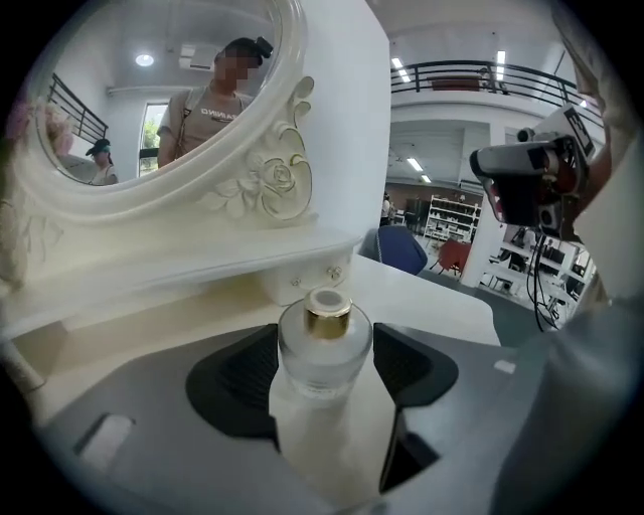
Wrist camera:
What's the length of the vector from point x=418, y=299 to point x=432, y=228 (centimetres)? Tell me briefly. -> 386.8 centimetres
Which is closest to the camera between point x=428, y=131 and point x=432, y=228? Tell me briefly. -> Pretty sure it's point x=428, y=131.
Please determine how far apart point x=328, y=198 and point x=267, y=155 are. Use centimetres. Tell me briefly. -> Around 24.2 centimetres.
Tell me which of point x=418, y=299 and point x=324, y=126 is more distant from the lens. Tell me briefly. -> I'd go with point x=324, y=126.
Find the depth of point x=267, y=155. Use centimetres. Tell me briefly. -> Roughly 22.7 centimetres from the viewpoint.
